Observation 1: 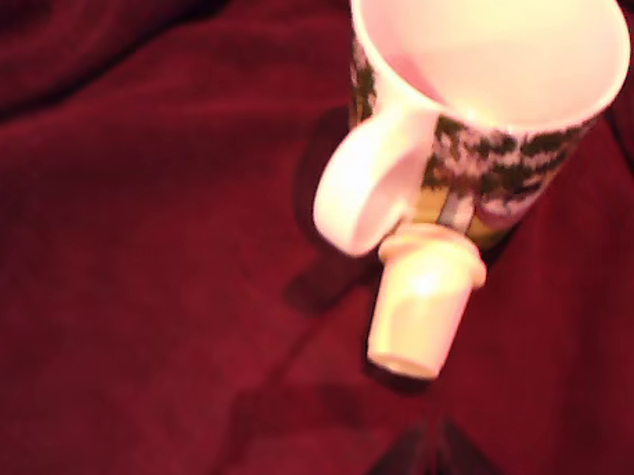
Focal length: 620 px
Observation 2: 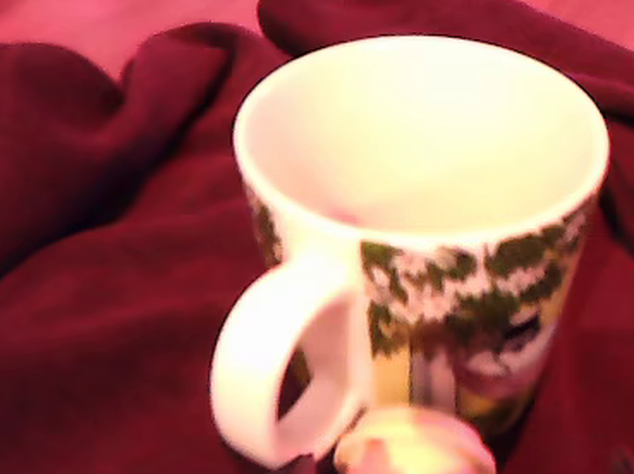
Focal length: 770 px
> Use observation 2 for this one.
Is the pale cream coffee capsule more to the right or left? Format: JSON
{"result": "right"}
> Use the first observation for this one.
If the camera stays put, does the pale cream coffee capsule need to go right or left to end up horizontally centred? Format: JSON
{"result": "left"}
